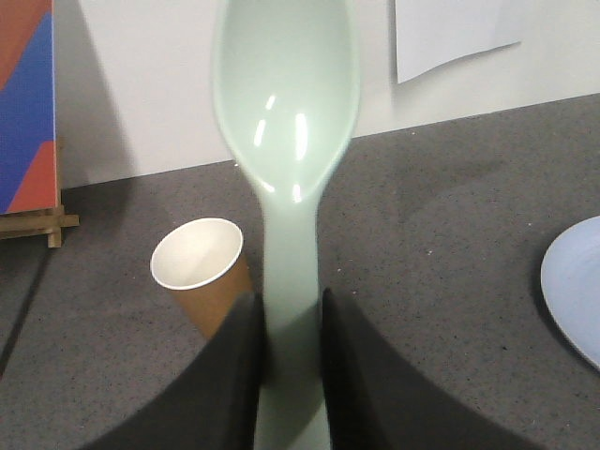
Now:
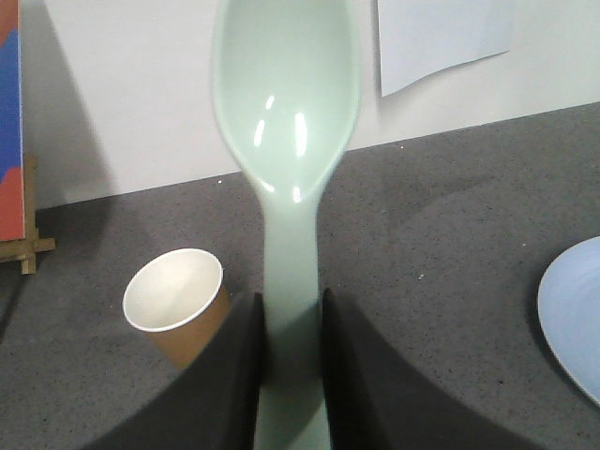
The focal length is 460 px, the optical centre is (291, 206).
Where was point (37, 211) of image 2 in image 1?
[62, 189]
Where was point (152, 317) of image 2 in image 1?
[177, 277]
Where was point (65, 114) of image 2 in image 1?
[90, 97]
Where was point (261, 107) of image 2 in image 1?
moved
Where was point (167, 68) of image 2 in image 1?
[189, 53]
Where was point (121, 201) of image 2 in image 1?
[142, 182]
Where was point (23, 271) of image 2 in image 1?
[50, 244]
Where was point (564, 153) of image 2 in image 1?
[572, 139]
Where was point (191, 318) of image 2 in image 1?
[214, 278]
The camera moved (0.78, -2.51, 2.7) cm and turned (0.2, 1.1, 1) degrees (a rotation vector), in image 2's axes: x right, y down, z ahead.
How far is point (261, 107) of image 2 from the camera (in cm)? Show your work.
In image 1: it moved, so can't triangulate
Depth by eye ≈ 12.8 cm
